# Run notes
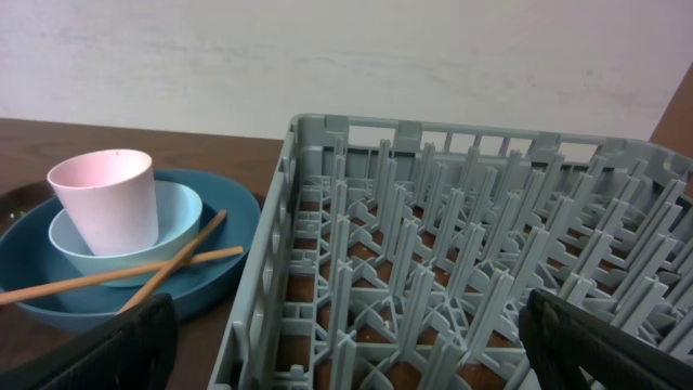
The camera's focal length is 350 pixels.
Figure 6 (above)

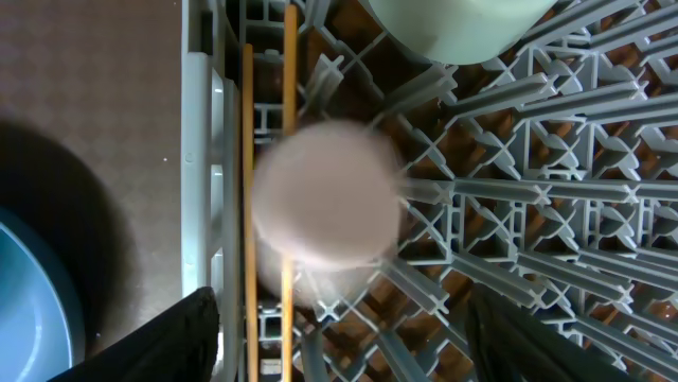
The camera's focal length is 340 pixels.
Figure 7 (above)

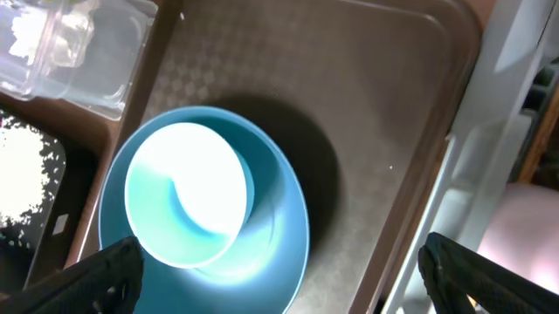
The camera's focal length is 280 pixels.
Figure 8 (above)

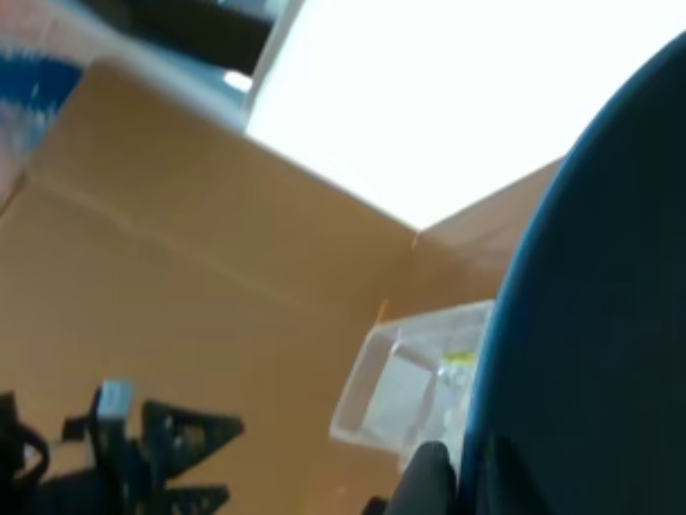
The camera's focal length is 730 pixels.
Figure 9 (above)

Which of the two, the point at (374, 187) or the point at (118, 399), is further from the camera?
point at (374, 187)
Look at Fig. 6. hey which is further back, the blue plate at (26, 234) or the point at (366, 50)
point at (366, 50)
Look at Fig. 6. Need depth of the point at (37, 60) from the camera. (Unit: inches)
21.7
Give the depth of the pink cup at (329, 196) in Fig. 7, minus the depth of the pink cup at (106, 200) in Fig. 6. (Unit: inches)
-5.7
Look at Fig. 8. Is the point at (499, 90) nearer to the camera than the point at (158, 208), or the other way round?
point at (499, 90)
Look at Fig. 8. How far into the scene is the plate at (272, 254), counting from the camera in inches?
10.1
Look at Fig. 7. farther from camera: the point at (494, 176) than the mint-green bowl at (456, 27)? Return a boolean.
True
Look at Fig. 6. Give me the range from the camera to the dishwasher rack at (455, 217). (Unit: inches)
13.2
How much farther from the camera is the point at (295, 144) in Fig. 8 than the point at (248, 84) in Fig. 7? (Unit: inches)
2.0
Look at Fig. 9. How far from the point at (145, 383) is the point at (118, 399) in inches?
21.7
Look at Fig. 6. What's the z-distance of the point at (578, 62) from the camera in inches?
21.7
